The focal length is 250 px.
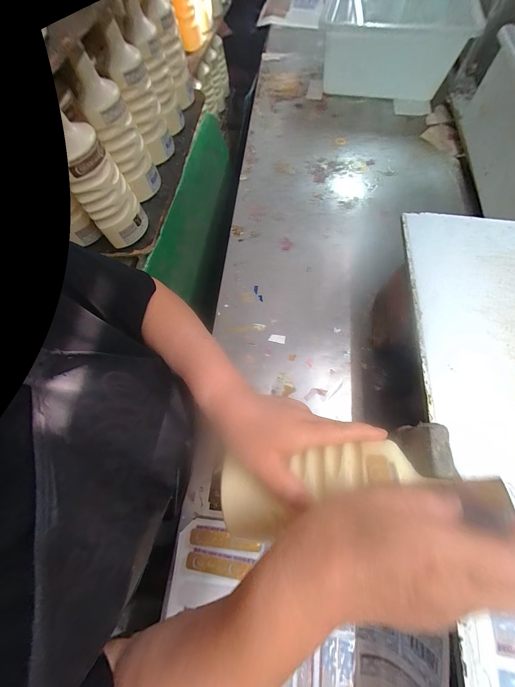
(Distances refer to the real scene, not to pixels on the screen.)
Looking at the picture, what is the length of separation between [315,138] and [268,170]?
0.154 m

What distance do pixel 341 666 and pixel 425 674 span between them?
8.9cm

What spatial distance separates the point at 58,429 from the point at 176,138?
0.688 m

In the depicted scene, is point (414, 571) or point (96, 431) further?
point (96, 431)

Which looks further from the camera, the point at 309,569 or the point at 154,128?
the point at 154,128

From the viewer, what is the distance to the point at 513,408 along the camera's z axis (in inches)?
11.09

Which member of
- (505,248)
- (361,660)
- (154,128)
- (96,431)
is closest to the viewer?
(96,431)

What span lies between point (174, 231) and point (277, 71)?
514 mm

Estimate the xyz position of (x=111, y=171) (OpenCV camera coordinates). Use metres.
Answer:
(-0.241, -0.283, 0.416)

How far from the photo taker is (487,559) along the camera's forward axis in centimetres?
13.4

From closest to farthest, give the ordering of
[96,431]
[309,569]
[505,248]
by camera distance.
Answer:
[309,569], [96,431], [505,248]

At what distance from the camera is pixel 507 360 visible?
0.304 m

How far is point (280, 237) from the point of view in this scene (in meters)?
0.538

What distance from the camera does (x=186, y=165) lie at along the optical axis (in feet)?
1.927

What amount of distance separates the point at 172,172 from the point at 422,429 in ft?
2.270

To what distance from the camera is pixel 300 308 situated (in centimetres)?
47.6

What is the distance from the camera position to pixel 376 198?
1.926ft

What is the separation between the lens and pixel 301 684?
0.290 m

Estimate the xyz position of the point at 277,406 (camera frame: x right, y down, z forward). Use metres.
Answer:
(0.020, 0.063, 0.255)

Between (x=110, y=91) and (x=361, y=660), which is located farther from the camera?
(x=110, y=91)

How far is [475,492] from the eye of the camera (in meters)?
0.184

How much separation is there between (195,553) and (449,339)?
1.405 ft

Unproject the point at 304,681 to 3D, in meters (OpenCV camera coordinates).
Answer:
(0.054, 0.390, 0.291)
